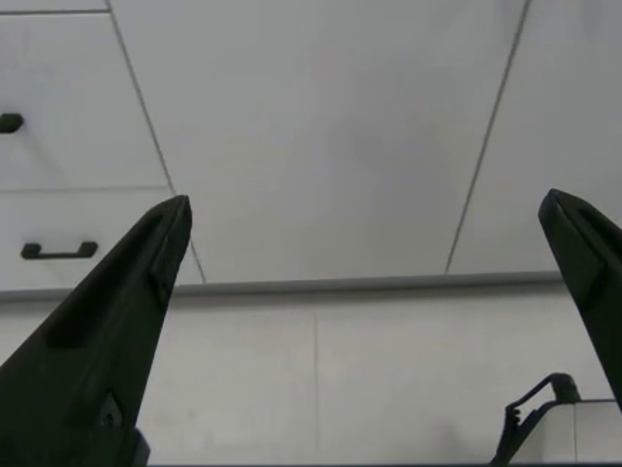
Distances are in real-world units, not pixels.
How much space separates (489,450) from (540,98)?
1.628 ft

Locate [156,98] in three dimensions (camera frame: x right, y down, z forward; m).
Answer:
(-0.160, -0.140, 0.494)

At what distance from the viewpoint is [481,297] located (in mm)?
822

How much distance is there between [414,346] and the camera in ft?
2.52

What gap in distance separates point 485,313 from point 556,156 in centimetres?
33.8

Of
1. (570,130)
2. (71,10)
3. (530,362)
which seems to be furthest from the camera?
(530,362)

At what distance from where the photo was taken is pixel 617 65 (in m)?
0.47

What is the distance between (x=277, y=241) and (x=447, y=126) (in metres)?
0.28

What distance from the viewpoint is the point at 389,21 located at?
433 millimetres

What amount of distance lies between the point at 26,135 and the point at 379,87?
15.43 inches

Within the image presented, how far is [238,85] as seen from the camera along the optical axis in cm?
48.1

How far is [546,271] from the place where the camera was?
2.660 ft

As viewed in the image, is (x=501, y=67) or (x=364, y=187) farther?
(x=364, y=187)

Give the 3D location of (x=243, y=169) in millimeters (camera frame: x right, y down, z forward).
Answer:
(-79, -77, 565)

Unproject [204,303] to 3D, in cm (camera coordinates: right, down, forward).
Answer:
(-18.7, 12.5, 83.5)

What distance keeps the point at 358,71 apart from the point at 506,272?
453 mm

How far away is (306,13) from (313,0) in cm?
1.3

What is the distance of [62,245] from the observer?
669 millimetres

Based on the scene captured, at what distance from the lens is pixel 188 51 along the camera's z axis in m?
0.46

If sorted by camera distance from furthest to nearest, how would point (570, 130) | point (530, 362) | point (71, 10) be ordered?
1. point (530, 362)
2. point (570, 130)
3. point (71, 10)

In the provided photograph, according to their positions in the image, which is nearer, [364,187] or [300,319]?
[364,187]

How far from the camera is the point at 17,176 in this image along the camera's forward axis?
0.57m
